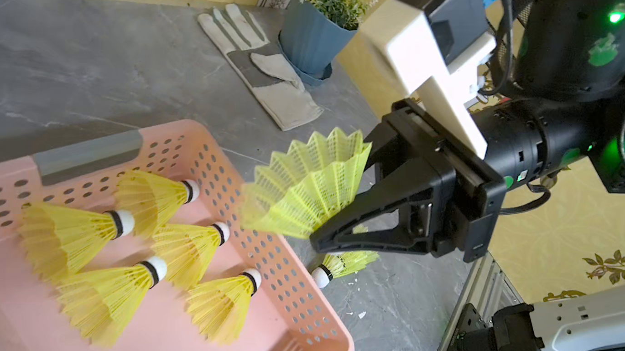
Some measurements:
Hey, how wide's the yellow-green shuttlecock at (304, 188)?
Roughly 1.6 inches
What's the overall length of the yellow-green shuttlecock at (304, 188)?
Roughly 2.9 inches
the depth at the yellow-green shuttlecock at (304, 188)?
Roughly 5.9 inches
